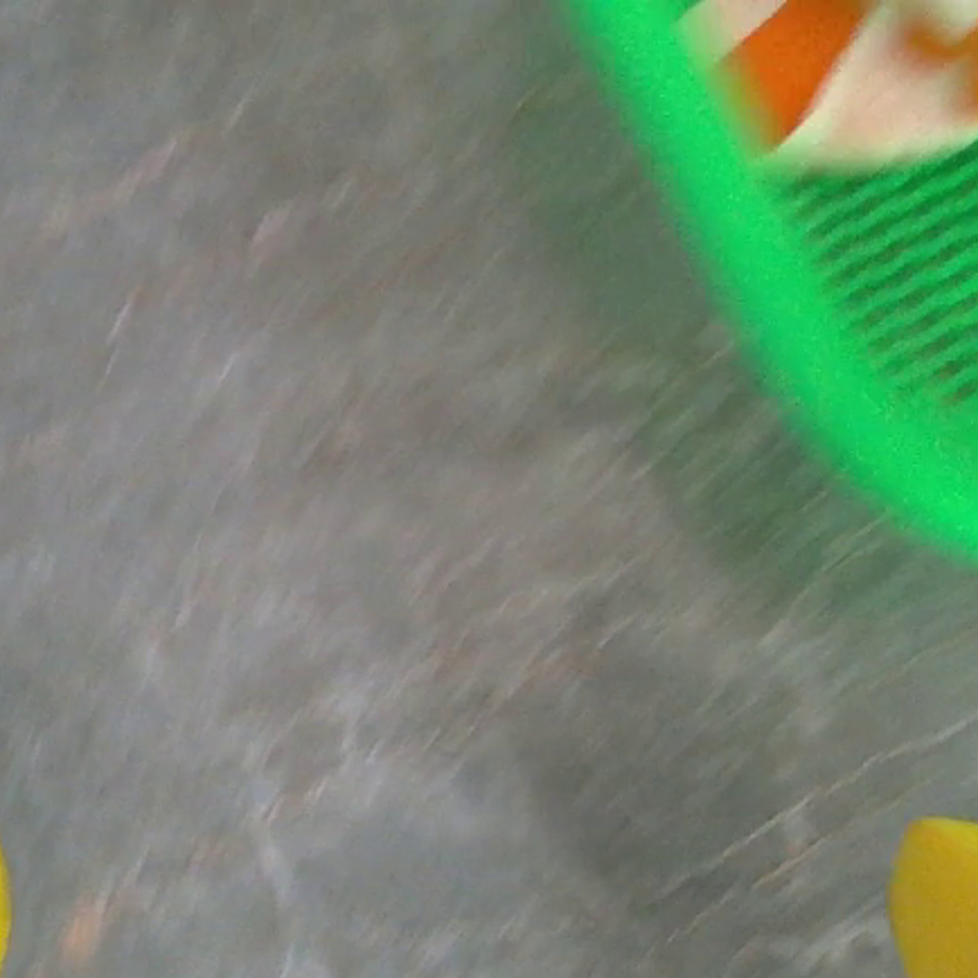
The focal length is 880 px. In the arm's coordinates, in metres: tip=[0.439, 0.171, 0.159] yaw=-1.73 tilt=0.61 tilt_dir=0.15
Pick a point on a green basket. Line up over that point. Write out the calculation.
Green basket: pixel (947, 316)
Where the gripper would land: (559, 731)
Offset right in the image ≈ 0.099 m
Offset up in the image ≈ 0.104 m
Image right, in the arm's axes = (cos(yaw), sin(yaw)) = (cos(-1.73), sin(-1.73)) = (-0.159, -0.987)
Image up, in the arm's axes = (-sin(yaw), cos(yaw)) = (0.987, -0.159)
Move = offset right × image right + offset up × image up = 0.099 × (-0.159, -0.987) + 0.104 × (0.987, -0.159) = (0.087, -0.114) m
Target = tip + move = (0.439, 0.171) + (0.087, -0.114) = (0.526, 0.057) m
Distance to move = √(0.087² + (-0.114)²) = 0.143 m
Lined up before the move (within 0.02 m)? 0.143 ≥ 0.02, so no
